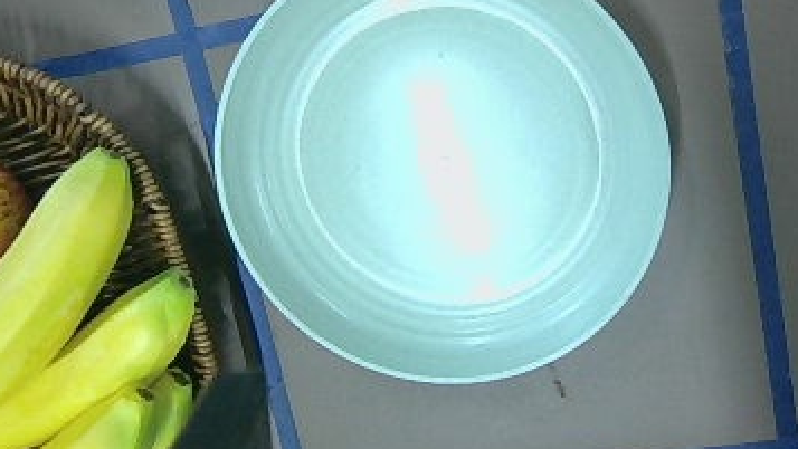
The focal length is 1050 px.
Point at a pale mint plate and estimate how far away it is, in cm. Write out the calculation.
Location: (441, 144)
Endpoints: (215, 159), (669, 159)
Size in pixels = 669 − 215 = 454 px
Physical size ≈ 19.6 cm
Depth = focal length × physical size ÷ size in pixels = 1050 × 19.6 ÷ 454 = 45.3 cm
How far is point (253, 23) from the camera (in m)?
0.46
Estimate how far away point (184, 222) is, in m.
0.49
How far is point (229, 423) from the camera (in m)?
0.13
